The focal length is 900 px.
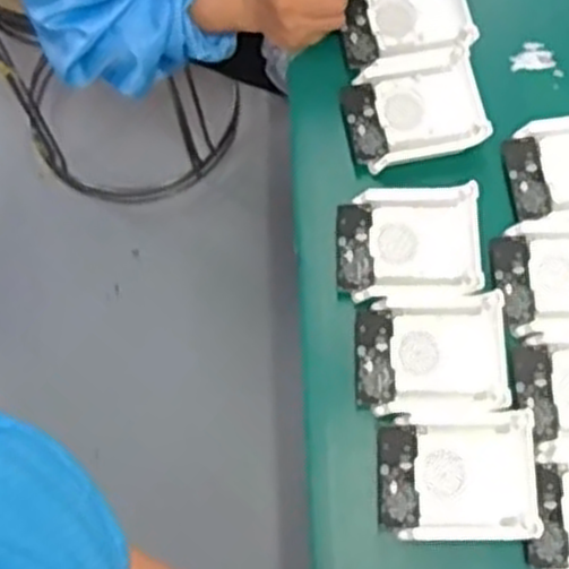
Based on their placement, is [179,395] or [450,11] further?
[179,395]

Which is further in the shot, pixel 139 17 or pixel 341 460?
pixel 139 17

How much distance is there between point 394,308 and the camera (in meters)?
0.699

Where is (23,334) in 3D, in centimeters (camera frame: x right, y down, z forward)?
(-43.6, 8.2, 155.6)

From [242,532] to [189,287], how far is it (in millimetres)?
416

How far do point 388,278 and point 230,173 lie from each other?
0.920 metres

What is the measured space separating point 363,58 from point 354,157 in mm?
94

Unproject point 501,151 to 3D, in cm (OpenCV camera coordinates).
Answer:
(18.2, -11.2, 74.2)

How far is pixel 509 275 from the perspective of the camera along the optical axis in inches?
27.96

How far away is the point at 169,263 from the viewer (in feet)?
5.229

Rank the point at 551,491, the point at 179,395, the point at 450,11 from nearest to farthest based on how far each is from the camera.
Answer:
the point at 551,491, the point at 450,11, the point at 179,395

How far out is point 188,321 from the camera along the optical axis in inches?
61.25

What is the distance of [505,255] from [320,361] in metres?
0.171

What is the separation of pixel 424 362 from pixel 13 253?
1074 millimetres

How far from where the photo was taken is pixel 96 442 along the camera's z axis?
1.520 metres

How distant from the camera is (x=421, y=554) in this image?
66.1cm

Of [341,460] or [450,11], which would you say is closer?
[341,460]

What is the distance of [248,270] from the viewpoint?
1.553 meters

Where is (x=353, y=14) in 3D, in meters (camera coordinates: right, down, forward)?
(0.061, -0.238, 0.784)

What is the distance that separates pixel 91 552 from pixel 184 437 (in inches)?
45.01

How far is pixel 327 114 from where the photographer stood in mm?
770

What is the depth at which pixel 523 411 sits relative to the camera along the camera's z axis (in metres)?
0.653

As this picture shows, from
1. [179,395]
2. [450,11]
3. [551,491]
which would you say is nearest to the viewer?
[551,491]
